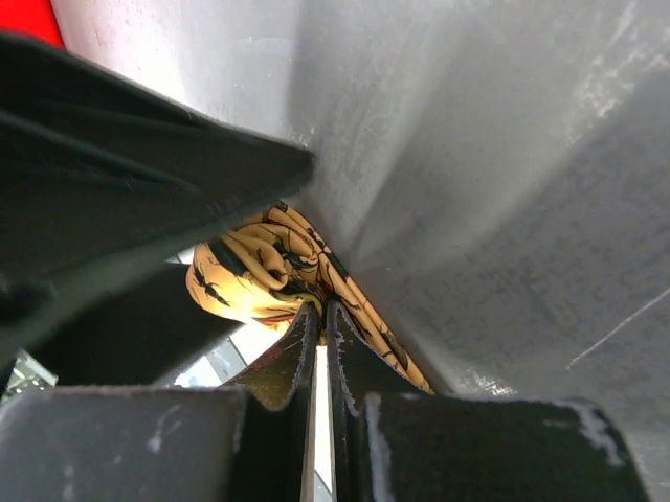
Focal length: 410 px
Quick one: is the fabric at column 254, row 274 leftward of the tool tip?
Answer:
yes
